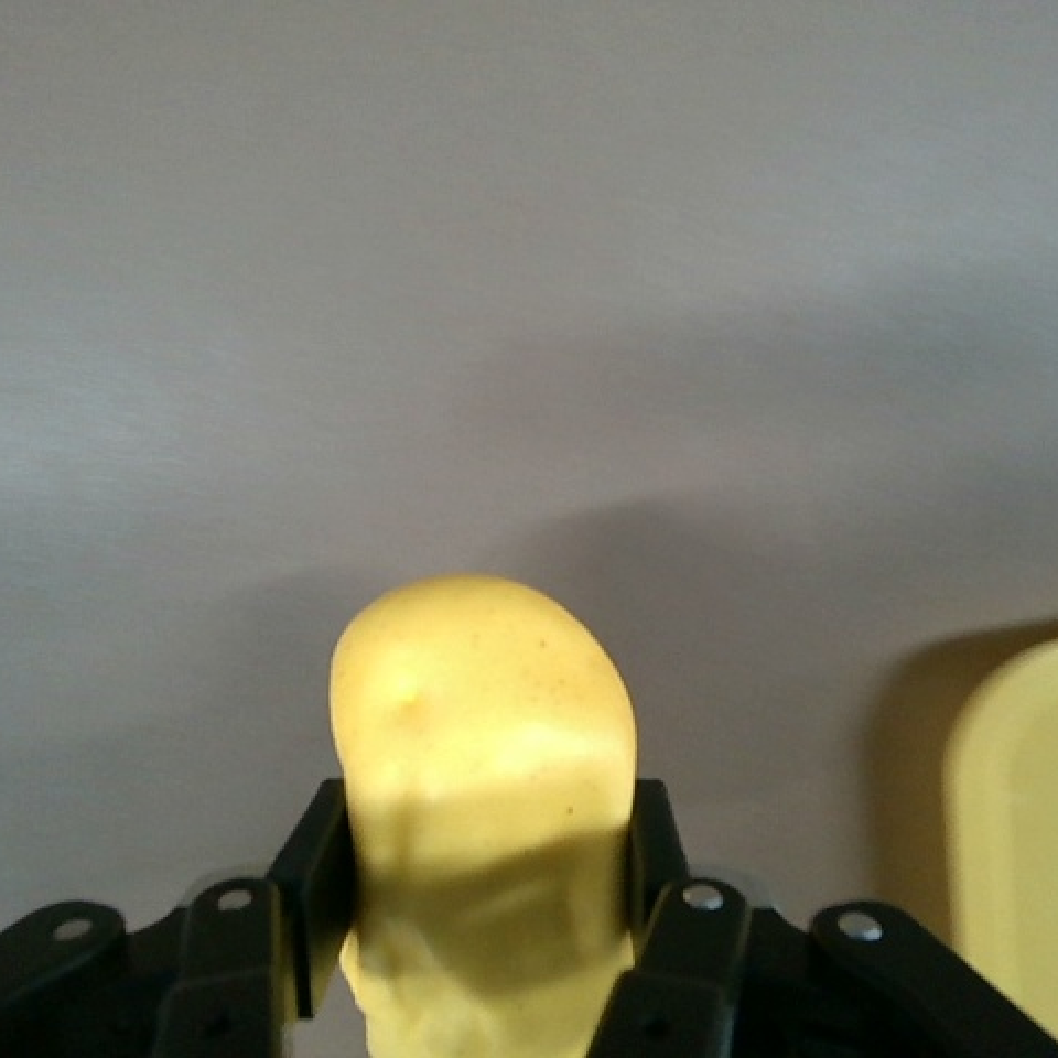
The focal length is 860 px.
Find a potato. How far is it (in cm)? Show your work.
Location: (479, 704)
Edges: (349, 816), (629, 816)
Span in the image = 629 − 349 = 280 px
True span ≈ 4.7 cm
Distance from the camera = focal length × true span ÷ span in the image = 860 × 4.7 ÷ 280 = 14.4 cm
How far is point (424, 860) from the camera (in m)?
0.138
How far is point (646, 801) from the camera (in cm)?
14.7
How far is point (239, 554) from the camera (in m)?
0.242
